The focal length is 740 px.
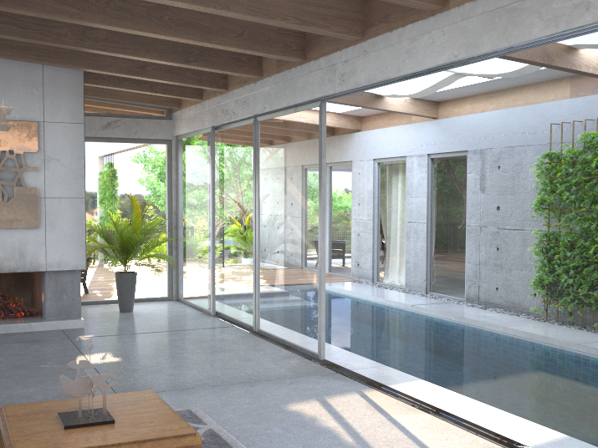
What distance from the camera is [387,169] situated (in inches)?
568

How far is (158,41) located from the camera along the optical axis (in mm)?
8216

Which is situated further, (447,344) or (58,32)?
(447,344)

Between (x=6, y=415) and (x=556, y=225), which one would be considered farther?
(x=556, y=225)

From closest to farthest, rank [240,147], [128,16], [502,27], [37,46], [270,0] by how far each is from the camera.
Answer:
[502,27]
[270,0]
[128,16]
[37,46]
[240,147]

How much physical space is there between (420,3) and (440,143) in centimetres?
741

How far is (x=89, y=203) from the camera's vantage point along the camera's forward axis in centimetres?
1179

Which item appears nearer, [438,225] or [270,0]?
[270,0]

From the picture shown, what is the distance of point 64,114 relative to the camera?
375 inches

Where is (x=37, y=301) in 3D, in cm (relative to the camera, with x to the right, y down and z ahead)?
(-375, 111, 1054)

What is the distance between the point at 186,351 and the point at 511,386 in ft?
11.5

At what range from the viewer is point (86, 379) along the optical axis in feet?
14.8

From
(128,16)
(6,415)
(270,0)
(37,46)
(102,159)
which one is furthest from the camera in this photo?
(102,159)

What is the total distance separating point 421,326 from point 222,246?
119 inches

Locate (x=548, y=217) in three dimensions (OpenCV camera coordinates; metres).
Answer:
(3.45, -0.08, 10.33)

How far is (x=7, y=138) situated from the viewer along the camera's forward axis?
9.20m

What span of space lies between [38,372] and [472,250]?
7.28 meters

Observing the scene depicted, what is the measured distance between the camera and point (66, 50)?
8.92 m

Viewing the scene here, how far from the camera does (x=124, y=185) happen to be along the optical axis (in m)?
12.0

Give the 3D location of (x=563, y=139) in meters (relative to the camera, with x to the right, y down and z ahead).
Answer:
(3.62, -1.16, 10.26)

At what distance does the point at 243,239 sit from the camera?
387 inches

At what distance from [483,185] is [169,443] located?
8599mm

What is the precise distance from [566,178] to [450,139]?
9.38ft
